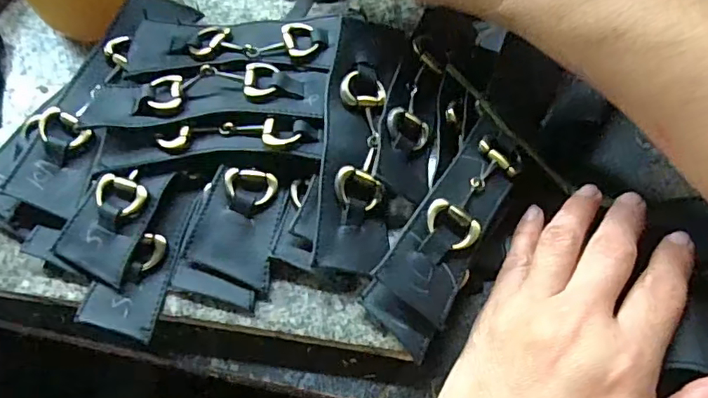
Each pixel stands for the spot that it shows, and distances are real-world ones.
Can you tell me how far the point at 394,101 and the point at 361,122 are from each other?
0.02m

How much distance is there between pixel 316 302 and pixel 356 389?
4.6 centimetres

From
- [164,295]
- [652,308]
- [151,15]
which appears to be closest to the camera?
[652,308]

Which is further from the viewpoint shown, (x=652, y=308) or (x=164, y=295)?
(x=164, y=295)

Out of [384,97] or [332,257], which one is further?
[384,97]

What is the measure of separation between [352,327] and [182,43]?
178mm

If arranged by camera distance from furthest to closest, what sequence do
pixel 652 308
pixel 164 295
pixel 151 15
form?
pixel 151 15, pixel 164 295, pixel 652 308

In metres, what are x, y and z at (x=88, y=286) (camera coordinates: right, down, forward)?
(-0.128, 0.042, 0.265)

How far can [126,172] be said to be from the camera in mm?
273

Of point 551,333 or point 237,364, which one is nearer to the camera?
point 551,333

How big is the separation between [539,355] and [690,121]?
0.350ft

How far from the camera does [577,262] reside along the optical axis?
0.23 metres

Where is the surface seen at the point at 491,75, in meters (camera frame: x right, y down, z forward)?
(0.083, -0.074, 0.322)

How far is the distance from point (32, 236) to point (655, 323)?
0.944 feet

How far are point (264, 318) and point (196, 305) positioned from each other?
0.03 meters

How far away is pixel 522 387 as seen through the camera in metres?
0.22

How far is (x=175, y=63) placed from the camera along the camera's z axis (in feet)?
0.97

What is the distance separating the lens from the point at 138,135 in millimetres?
275

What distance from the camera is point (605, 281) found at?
22.5 centimetres

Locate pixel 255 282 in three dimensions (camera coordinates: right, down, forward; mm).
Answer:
(-46, 39, 258)

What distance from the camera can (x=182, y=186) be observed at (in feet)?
0.91

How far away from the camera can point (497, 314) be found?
0.791 ft

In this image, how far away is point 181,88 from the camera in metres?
0.28
